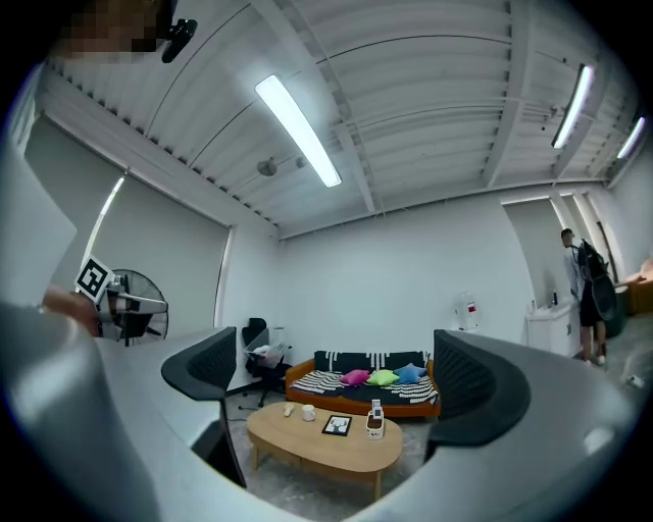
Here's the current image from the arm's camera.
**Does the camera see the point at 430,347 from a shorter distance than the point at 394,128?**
no

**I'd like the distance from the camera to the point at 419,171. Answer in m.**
1.78m

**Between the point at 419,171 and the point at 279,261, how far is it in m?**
2.90m

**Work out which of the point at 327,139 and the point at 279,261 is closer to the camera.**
the point at 327,139

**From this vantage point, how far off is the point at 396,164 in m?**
1.71m

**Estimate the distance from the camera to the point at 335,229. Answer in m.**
2.78m

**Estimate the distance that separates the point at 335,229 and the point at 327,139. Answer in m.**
1.57m

